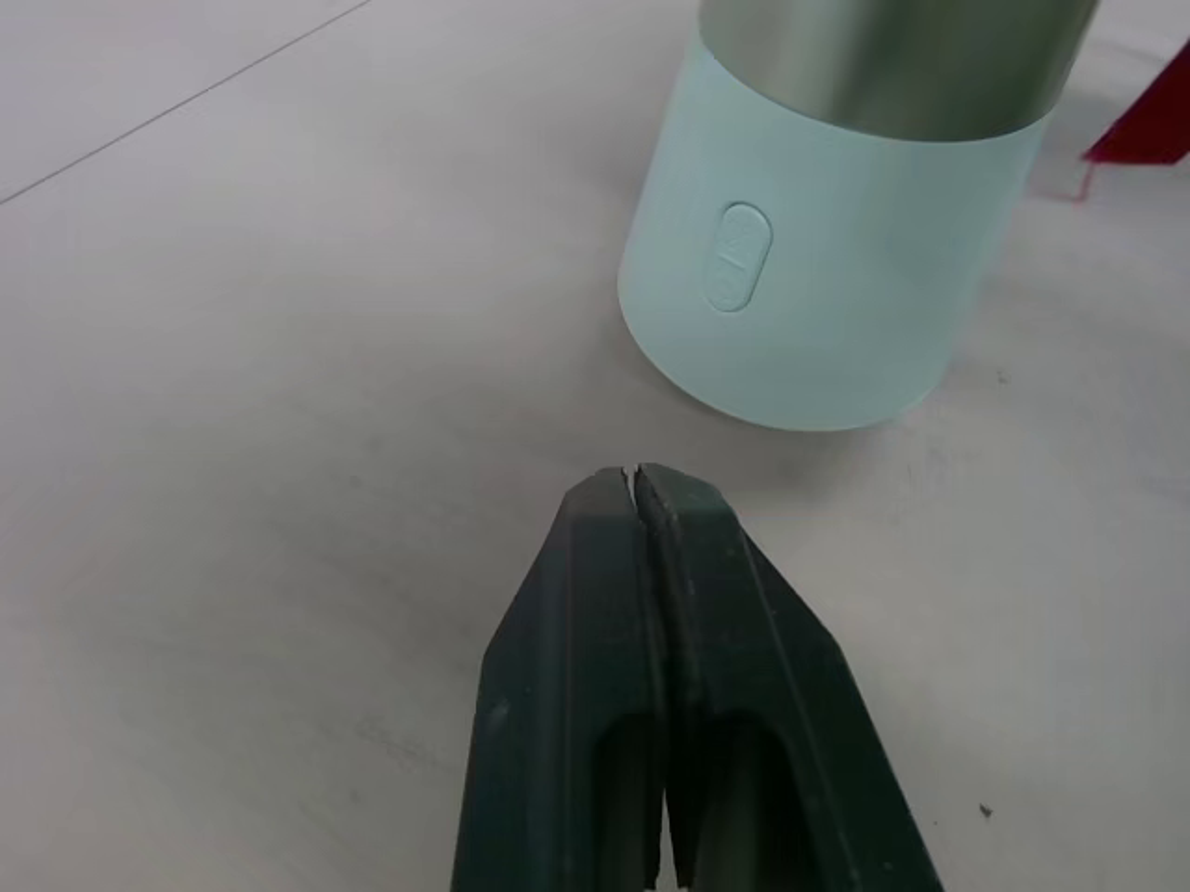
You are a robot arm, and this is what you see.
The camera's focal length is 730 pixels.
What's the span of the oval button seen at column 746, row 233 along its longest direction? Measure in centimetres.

2.2 cm

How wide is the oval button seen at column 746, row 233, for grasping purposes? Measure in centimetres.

1.0 cm

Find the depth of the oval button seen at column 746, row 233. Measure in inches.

5.4 in

